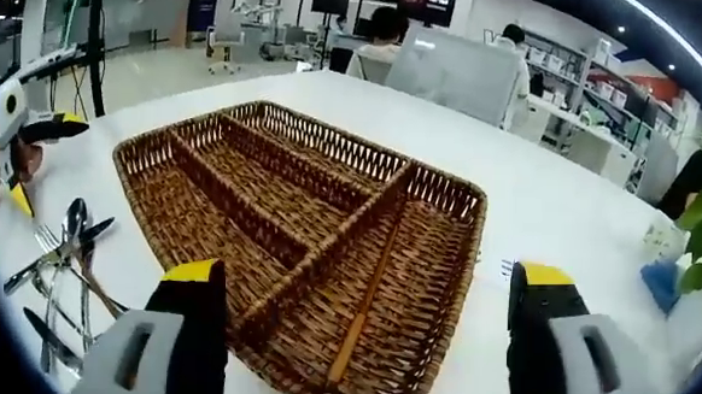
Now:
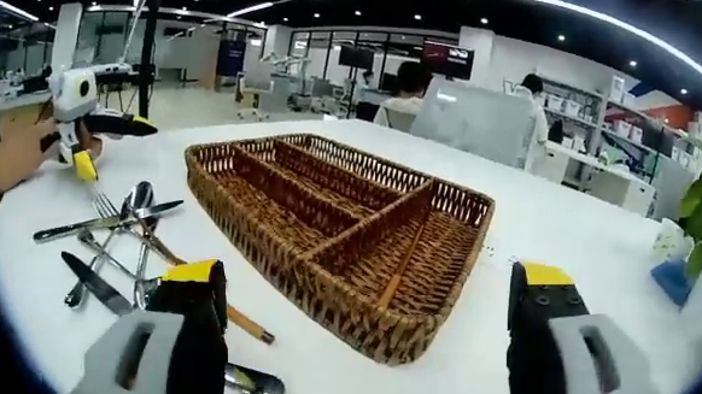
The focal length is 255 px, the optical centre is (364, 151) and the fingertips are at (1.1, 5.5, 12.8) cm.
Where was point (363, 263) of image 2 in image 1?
[318, 295]
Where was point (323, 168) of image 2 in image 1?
[274, 151]
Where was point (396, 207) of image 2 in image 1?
[359, 217]
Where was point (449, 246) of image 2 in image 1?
[428, 256]
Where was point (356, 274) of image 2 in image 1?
[308, 312]
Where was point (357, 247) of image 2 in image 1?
[309, 282]
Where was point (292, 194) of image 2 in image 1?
[229, 201]
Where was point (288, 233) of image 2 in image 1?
[227, 252]
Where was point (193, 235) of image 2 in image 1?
[128, 260]
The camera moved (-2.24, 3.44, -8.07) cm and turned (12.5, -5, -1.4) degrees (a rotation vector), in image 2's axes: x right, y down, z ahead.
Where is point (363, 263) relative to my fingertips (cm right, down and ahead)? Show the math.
In image 1: (318, 295)
Lens distortion: too large to triangulate
Estimated depth ≈ 22.1 cm
Right of the camera ≈ -0.1 cm
Down from the camera ≈ 10.5 cm
From the fingertips = (right, down, depth) − fingertips = (-0.1, 10.5, 22.1) − (1.1, 5.5, 12.8) = (-1.2, 5.0, 9.3) cm
If I closed now, would that point be between the fingertips? no
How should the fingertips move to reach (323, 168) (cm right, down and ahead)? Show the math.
In image 1: (274, 151)
Lens distortion: small
Without the rotation = (274, 151) rotated by (-12.5, 5, 1.4) degrees = (296, 205)
Shift in y = 205 − 168 = 37 px
Pixels from centre = 205 − 151 = 54 px
Depth = (focal length × move down − pixels from centre × move ahead) / shift = (255 × 3.44 − 54 × (-8.07)) / 37 = (877.2 − (-435.78)) / 37 = 1312.98 / 37 = 35.5 cm
Right of the camera = (x − centre x) × depth / focal length = (323 − 364) × 35.5 / 255 = -5.7 cm
Down from the camera = (y − centre y) × depth / focal length = (168 − 151) × 35.5 / 255 = 2.4 cm
From the fingertips = (right, down, depth) − fingertips = (-5.7, 2.4, 35.5) − (1.1, 5.5, 12.8) = (-6.8, -3.1, 22.7) cm
If I closed now, would that point be between the fingertips? no
